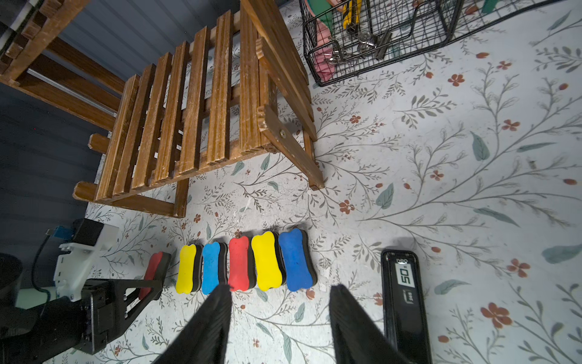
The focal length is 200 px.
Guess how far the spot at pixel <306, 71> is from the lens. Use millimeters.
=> Somewhere near 382 millimeters.
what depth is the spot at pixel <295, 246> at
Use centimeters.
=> About 27.3 centimeters.
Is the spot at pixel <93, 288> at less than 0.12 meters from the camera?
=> no
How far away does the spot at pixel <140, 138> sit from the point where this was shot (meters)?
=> About 0.298 meters from the camera.
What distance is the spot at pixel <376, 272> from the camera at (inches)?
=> I'd say 9.6 inches.
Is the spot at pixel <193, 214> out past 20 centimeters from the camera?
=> yes
